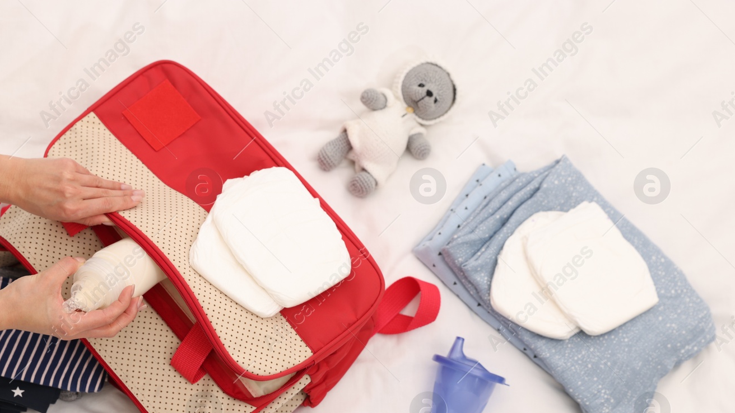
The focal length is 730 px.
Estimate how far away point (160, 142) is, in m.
0.902
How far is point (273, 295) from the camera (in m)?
0.829
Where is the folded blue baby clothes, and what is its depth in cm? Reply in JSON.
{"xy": [585, 355], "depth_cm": 94.1}
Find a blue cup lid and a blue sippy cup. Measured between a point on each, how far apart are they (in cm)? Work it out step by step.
Blue cup lid: pixel (466, 364), depth ≈ 93.7 cm
Blue sippy cup: pixel (460, 393), depth ≈ 93.1 cm
Offset across the image ≈ 3.8 cm
Depth offset = 93.7 − 93.1 = 0.6 cm
Straight-line distance = √(offset across the image² + depth offset²) = √(3.8² + 0.6²) = 3.8 cm
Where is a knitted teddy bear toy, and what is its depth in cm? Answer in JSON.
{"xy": [391, 125], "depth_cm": 98.2}
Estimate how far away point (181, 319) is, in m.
0.872
